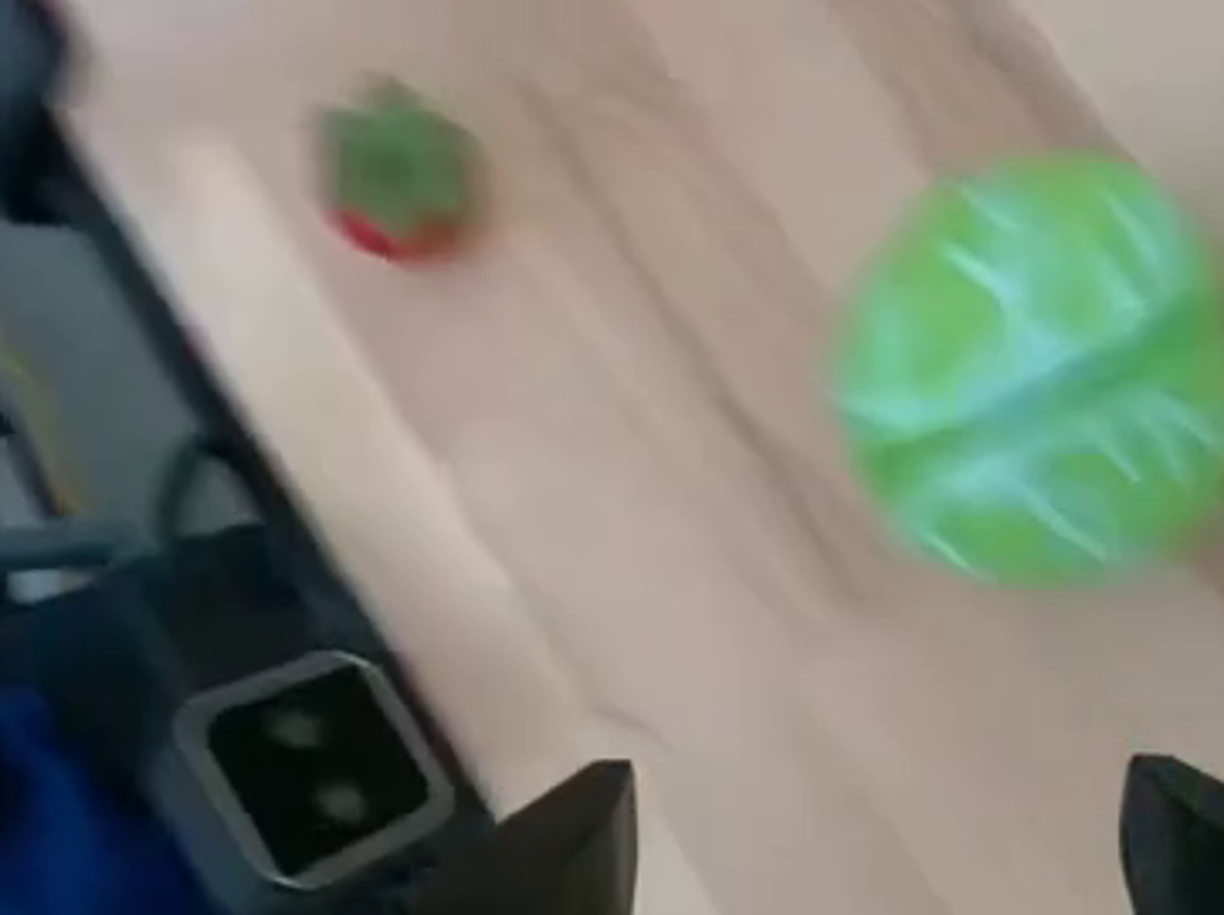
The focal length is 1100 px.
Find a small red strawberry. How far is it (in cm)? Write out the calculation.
Pixel: (395, 147)
Edge pixels: (396, 83), (396, 259)
Apparent span = 259 - 83 = 176 px
True span ≈ 3.0 cm
Distance from the camera = focal length * true span / apparent span = 1100 * 3.0 / 176 = 18.8 cm
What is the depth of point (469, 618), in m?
0.236
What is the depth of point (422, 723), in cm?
24.6
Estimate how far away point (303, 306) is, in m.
0.239
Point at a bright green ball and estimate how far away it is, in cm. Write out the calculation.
Pixel: (1042, 377)
Edge pixels: (970, 181), (1107, 571)
Apparent span = sqrt((1107 - 970)^2 + (571 - 181)^2) = 413 px
True span ≈ 4.7 cm
Distance from the camera = focal length * true span / apparent span = 1100 * 4.7 / 413 = 12.5 cm
